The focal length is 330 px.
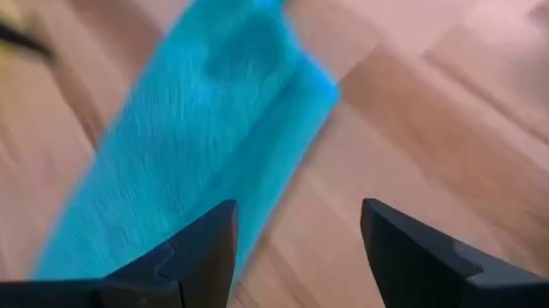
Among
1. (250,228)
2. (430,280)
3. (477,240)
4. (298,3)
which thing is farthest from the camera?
(298,3)

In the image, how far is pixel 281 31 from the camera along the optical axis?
197 mm

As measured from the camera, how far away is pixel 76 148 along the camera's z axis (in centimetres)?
22.2

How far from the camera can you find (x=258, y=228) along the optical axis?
0.167 meters

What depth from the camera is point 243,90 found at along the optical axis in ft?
0.629

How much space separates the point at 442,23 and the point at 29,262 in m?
0.284

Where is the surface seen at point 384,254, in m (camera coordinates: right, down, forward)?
(0.029, 0.027, 0.087)

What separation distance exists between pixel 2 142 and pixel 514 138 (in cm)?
33.4

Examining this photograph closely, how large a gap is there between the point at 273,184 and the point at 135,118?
0.101 metres

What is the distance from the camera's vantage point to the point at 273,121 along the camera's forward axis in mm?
182

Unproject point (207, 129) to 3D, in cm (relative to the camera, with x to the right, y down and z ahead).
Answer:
(-3.9, -1.4, 18.9)

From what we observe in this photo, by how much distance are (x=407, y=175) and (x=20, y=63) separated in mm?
313

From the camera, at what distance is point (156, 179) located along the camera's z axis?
0.191m

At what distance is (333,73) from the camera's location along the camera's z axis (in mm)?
183

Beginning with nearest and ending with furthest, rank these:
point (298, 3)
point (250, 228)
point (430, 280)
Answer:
point (430, 280) < point (250, 228) < point (298, 3)

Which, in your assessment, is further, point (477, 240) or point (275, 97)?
point (275, 97)

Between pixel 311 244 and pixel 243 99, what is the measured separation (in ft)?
0.294

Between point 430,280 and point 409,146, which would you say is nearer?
point 430,280

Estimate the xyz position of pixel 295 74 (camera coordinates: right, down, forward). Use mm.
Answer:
(12, -45, 186)

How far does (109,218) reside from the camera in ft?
0.630

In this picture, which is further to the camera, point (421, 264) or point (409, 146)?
point (409, 146)

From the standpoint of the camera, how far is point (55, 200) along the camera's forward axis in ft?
0.700

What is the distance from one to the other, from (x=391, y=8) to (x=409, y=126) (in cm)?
7.2
